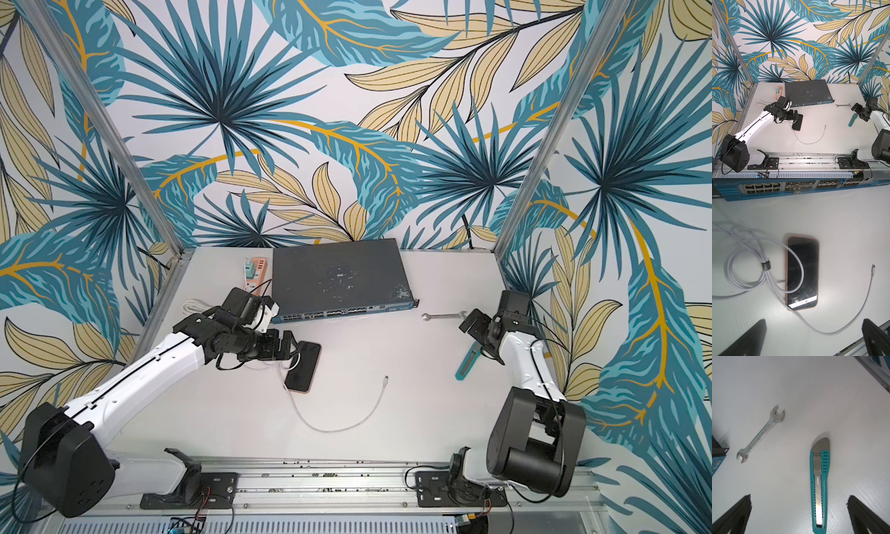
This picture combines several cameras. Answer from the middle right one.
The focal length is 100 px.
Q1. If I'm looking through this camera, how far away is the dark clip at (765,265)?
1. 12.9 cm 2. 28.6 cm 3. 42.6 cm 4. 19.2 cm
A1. 4. 19.2 cm

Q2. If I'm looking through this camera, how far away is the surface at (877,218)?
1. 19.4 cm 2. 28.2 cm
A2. 2. 28.2 cm

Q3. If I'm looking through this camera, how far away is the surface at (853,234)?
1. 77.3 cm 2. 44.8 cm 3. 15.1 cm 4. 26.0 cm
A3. 4. 26.0 cm

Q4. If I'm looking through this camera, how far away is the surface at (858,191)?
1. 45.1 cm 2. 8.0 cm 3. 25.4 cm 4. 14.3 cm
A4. 3. 25.4 cm

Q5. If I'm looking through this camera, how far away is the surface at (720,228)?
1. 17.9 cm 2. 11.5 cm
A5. 1. 17.9 cm

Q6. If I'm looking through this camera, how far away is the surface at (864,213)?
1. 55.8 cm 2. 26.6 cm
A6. 2. 26.6 cm

